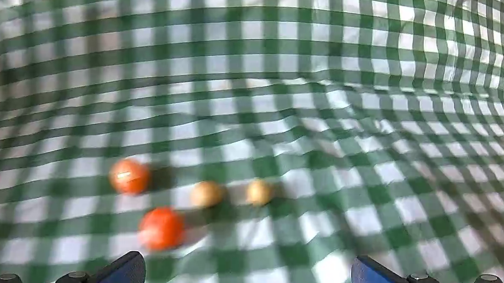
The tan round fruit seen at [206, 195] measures 0.03 m across.
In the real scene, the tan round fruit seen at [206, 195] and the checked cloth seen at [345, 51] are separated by 0.39 m, point to point.
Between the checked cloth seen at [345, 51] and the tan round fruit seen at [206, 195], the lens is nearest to the tan round fruit.
